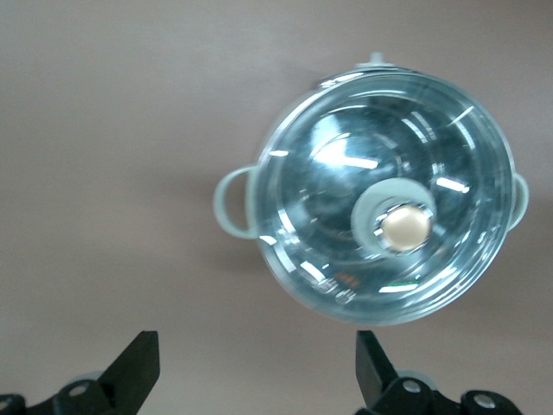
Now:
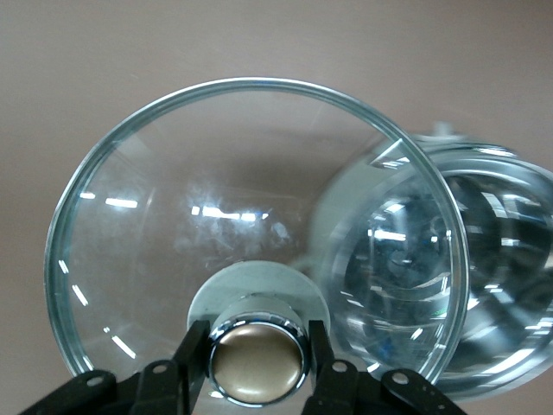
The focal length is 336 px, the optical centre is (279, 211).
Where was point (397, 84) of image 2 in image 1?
[339, 32]
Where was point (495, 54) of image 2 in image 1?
[427, 13]
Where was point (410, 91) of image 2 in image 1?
[350, 40]
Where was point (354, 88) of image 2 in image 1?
[299, 32]
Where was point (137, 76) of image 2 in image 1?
out of view
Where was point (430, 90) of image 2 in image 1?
[368, 41]
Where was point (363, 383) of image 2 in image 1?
on the gripper
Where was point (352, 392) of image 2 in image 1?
on the gripper
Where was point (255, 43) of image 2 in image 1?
out of view
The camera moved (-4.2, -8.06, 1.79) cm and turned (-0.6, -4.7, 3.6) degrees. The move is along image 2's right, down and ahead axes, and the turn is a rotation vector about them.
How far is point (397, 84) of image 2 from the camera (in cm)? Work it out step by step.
Match in image 1: (339, 32)
Lens distortion: small
Without the rotation = (339, 32) rotated by (0.6, 4.7, -3.6) degrees = (357, 20)
Disparity in y = 20 - 84 = -64 px
Pixels from centre = 20 - 211 = -191 px
Depth = (focal length * move down - pixels from centre * move ahead) / disparity = (336 * (-8.06) - (-191) * 1.79) / (-64) = (-2708.16 - (-341.89)) / (-64) = -2366.27 / (-64) = 37.0 cm
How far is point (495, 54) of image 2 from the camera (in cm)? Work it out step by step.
Match in image 1: (427, 13)
Lens distortion: small
Without the rotation = (427, 13) rotated by (0.6, 4.7, -3.6) degrees = (449, -10)
Disparity in y = -10 - 54 = -64 px
Pixels from centre = -10 - 211 = -221 px
Depth = (focal length * move down - pixels from centre * move ahead) / disparity = (336 * (-8.06) - (-221) * 1.79) / (-64) = (-2708.16 - (-395.59)) / (-64) = -2312.57 / (-64) = 36.1 cm
